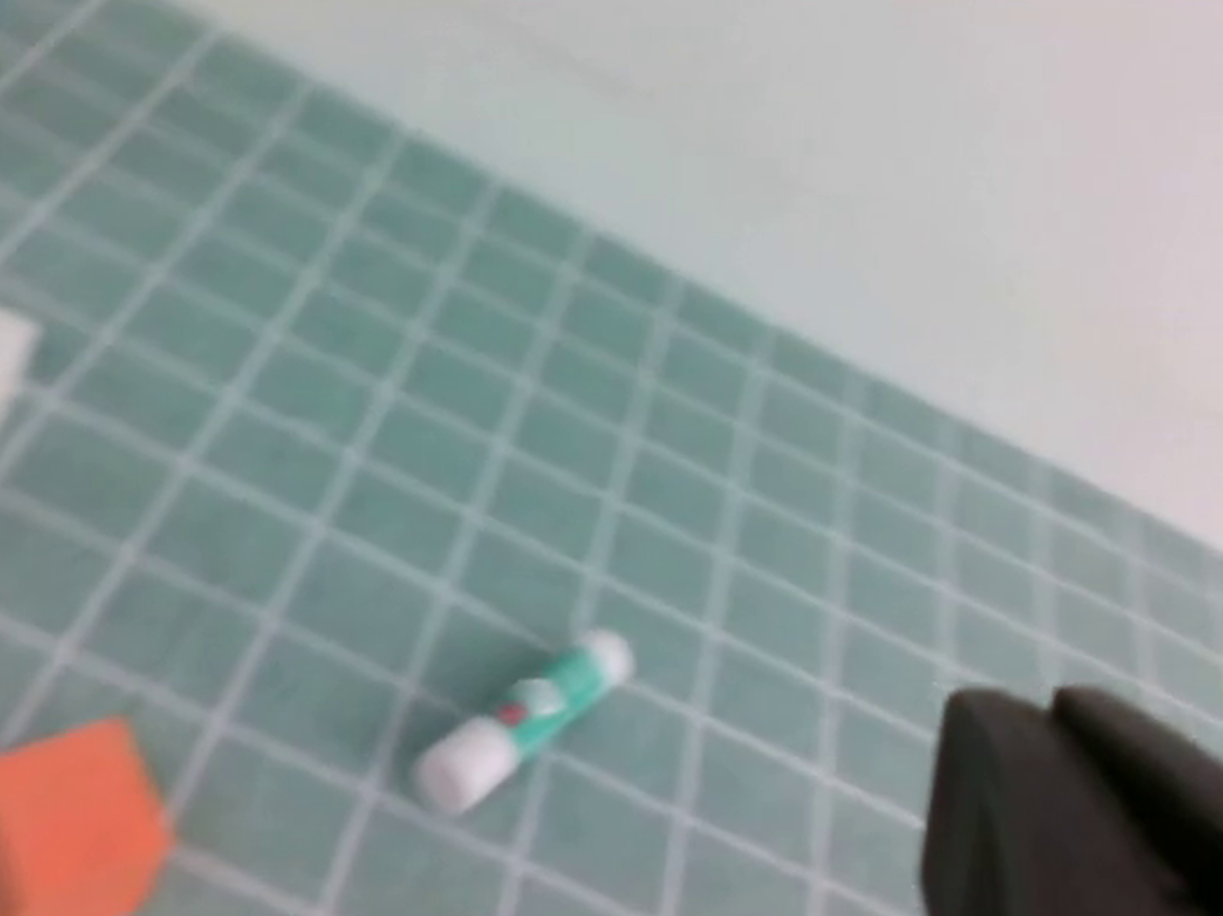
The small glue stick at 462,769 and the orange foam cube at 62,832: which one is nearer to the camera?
The orange foam cube

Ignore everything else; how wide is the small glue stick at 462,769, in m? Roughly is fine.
0.02 m

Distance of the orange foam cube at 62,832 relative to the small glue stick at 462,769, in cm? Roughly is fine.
13 cm

